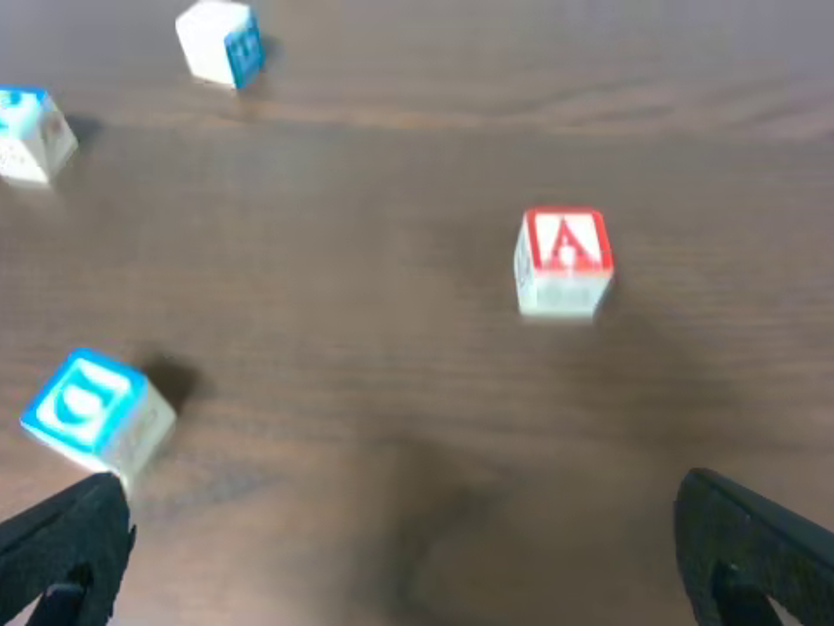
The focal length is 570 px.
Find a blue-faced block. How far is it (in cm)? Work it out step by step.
Location: (94, 414)
Opposite edges: (49, 379), (155, 450)
Size in pixels = √((155 - 49)² + (450 - 379)²) = 128 px
Real size ≈ 4.1 cm
Depth = focal length × real size / size in pixels = 570 × 4.1 / 128 = 18.3 cm
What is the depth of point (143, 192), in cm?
27.0
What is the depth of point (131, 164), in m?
0.28
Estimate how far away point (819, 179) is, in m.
0.27
